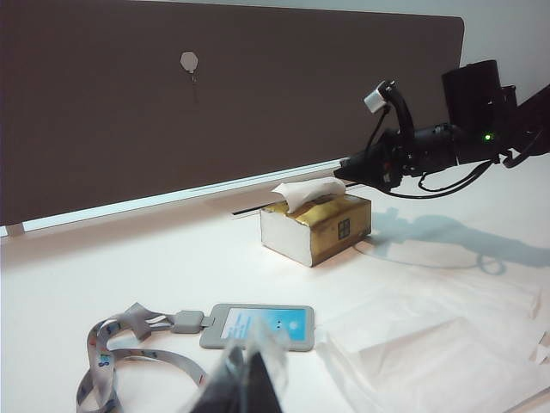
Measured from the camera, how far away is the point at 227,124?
75.5cm

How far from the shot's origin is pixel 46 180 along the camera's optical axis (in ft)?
2.023

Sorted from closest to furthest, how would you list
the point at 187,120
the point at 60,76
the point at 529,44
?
the point at 60,76
the point at 187,120
the point at 529,44

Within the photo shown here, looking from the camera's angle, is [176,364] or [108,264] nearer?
[176,364]

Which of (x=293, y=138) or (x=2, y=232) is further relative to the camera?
(x=293, y=138)

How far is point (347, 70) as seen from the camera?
0.873 metres

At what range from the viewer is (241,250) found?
1.827 ft

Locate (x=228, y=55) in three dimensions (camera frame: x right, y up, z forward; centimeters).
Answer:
(-9.9, 27.7, 71.4)

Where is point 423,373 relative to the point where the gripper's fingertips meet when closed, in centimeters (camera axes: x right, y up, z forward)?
(12.5, -9.9, 22.8)

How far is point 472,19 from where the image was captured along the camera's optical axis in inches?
42.77

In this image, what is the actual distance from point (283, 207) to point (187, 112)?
293 millimetres

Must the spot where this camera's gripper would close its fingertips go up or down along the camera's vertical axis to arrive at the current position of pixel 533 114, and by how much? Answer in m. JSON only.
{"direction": "up", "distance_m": 0.135}

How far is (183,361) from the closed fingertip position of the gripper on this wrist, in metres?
0.278

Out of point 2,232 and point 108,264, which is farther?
point 2,232

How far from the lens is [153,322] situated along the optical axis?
15.44 inches

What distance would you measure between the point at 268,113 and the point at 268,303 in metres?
0.470

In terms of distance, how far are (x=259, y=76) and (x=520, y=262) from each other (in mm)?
543

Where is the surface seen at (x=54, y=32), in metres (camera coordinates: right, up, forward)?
(-0.328, 0.252, 0.562)

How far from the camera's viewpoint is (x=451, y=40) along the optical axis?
3.386 ft

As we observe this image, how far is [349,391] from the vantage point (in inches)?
12.34

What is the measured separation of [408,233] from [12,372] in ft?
1.687

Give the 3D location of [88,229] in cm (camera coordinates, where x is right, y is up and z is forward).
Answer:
(-31.8, -3.6, 64.2)

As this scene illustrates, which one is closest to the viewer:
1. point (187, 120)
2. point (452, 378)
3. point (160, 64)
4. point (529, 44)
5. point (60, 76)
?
point (452, 378)

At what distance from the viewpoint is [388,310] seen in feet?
1.347

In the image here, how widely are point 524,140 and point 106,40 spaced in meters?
0.588

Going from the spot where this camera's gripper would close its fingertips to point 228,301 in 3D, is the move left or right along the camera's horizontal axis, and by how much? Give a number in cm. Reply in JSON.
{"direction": "left", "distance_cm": 5.2}

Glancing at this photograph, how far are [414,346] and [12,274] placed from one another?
1.632 feet
